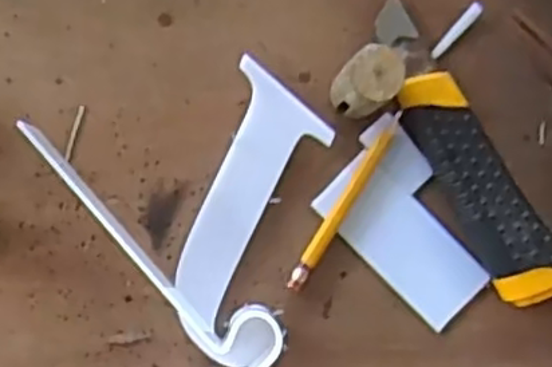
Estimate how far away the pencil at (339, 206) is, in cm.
41.9
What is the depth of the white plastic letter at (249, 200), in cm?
41.5
